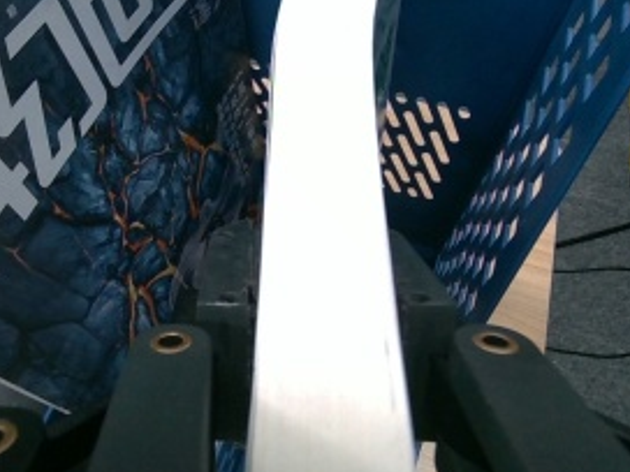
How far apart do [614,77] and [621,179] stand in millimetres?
1195

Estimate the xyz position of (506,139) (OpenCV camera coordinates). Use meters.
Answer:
(0.087, -0.045, 0.243)

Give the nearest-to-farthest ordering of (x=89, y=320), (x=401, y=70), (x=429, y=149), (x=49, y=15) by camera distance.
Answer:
(x=49, y=15), (x=89, y=320), (x=401, y=70), (x=429, y=149)

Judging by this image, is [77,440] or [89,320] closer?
[77,440]

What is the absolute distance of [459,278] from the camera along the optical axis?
9.92 inches

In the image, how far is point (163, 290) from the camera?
0.730 feet

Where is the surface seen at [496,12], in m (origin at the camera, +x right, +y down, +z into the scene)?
(0.073, -0.091, 0.211)

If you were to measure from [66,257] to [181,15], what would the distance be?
102 millimetres

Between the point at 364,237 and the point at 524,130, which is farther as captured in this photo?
the point at 524,130

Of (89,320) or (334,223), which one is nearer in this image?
(334,223)

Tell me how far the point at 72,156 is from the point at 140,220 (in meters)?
0.049

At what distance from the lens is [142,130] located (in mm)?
183

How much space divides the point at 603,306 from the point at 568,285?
0.069m

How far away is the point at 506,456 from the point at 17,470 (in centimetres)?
5.4

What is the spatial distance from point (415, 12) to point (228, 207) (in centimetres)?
13.3

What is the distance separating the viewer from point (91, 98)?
153 millimetres

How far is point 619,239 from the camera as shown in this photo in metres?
1.095

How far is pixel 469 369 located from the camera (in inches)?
2.76

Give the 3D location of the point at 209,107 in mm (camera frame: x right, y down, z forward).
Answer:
(-49, -60, 229)

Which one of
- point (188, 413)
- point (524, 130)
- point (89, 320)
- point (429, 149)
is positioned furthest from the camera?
point (429, 149)

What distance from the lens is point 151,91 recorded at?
0.182 m

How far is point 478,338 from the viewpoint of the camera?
0.252 feet

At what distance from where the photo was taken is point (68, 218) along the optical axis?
154mm
